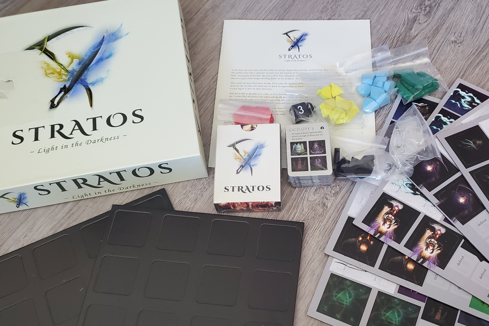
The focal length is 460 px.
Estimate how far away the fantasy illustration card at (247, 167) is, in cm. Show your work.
Edge pixels: (248, 124), (248, 211)
Real span ~ 9.1 cm
Span in the image = 211 - 124 = 87 px
Distance = focal length * real span / span in the image = 460 * 9.1 / 87 = 48.1 cm
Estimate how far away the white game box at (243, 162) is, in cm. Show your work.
Edge pixels: (248, 124), (248, 211)
Real span ~ 9.1 cm
Span in the image = 211 - 124 = 87 px
Distance = focal length * real span / span in the image = 460 * 9.1 / 87 = 48.1 cm
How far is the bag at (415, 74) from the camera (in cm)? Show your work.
Edge pixels: (406, 44), (421, 97)
Real span ~ 6.4 cm
Span in the image = sqrt((421 - 406)**2 + (97 - 44)**2) = 55 px
Distance = focal length * real span / span in the image = 460 * 6.4 / 55 = 53.5 cm
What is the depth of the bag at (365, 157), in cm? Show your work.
Edge pixels: (334, 160), (392, 160)
Real span ~ 6.1 cm
Span in the image = 392 - 334 = 58 px
Distance = focal length * real span / span in the image = 460 * 6.1 / 58 = 48.4 cm
